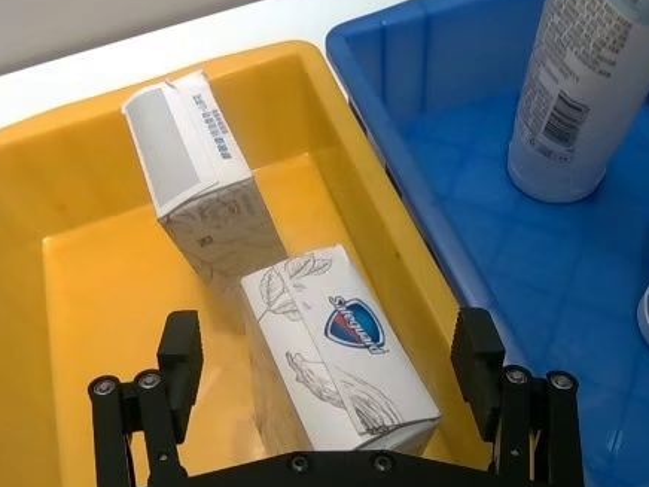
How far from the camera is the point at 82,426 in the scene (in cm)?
25.4

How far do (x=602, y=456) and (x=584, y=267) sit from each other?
0.296 feet

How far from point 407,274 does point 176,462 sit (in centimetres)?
11.5

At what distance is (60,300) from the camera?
290 mm

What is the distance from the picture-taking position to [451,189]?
0.313m

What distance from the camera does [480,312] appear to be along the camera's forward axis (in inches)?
6.73

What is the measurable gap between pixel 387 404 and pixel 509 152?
201mm

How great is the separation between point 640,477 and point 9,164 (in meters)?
0.303

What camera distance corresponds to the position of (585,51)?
0.226 meters

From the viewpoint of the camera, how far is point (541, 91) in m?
0.259

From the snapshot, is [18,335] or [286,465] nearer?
[286,465]

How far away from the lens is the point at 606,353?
25.6 centimetres

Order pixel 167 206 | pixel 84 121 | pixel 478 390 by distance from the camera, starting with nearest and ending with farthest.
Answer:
1. pixel 478 390
2. pixel 167 206
3. pixel 84 121

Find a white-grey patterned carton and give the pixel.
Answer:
(332,352)

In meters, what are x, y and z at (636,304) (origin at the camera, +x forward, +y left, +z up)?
(0.268, -0.142, -0.028)

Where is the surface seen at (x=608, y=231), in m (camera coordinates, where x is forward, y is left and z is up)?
(0.292, -0.140, 0.006)

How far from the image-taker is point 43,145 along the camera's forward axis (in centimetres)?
27.2

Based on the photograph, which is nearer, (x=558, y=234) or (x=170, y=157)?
(x=170, y=157)
